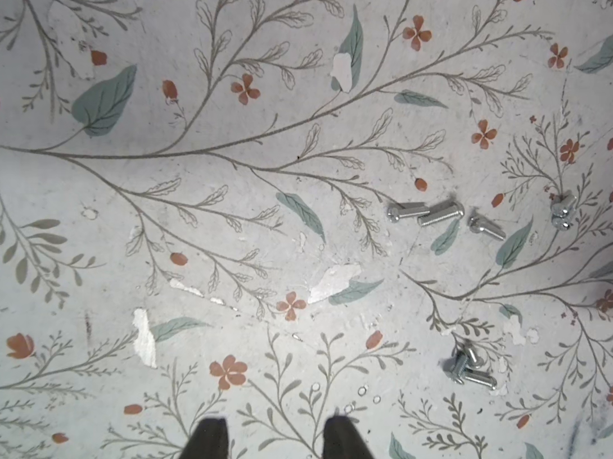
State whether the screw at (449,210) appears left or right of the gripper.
To reach the screw at (449,210), the hand has to go right.
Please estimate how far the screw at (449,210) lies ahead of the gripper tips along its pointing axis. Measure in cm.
The screw at (449,210) lies ahead of the gripper tips, along the gripper axis, by 11.8cm.
